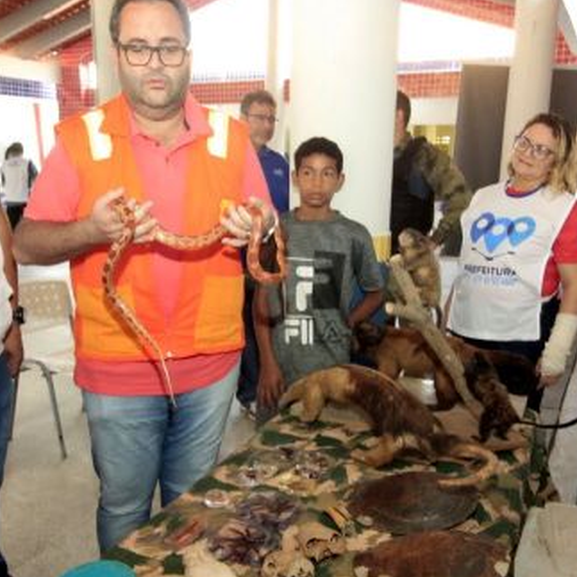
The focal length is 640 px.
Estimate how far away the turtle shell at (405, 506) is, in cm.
150.7
